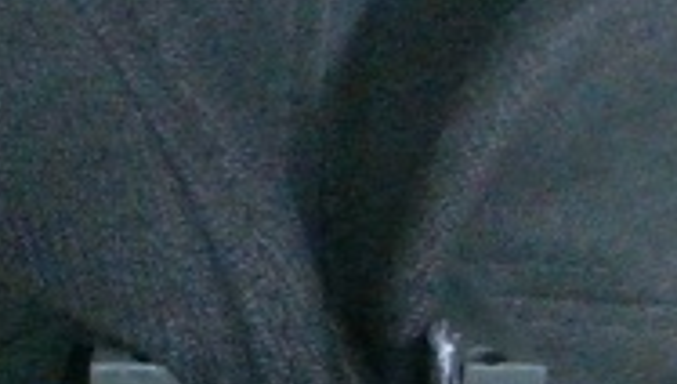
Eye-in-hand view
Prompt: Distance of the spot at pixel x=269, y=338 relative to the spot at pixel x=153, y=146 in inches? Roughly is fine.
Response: 1 in.

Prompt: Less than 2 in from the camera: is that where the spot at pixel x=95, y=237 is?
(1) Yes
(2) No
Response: 2

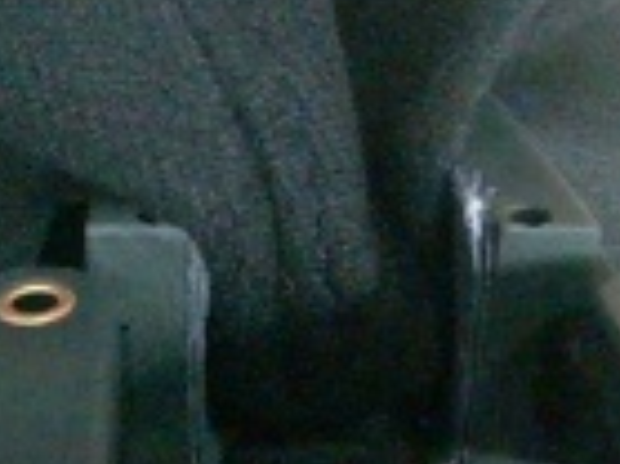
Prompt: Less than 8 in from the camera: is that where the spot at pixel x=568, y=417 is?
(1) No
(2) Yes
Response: 2

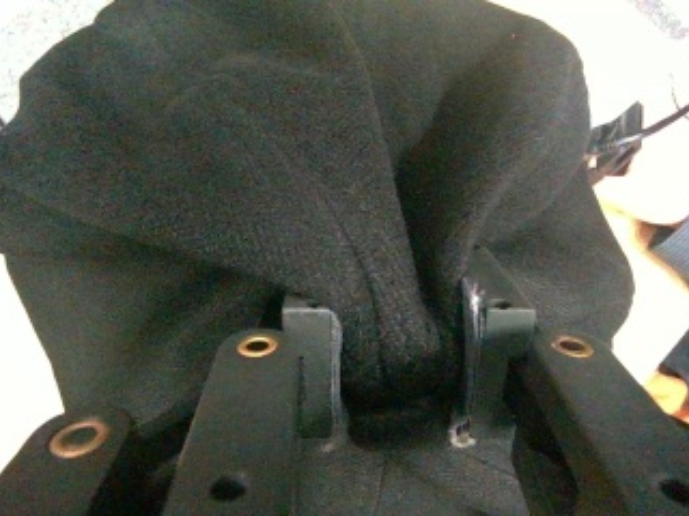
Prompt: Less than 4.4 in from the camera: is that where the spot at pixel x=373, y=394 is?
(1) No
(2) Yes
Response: 2

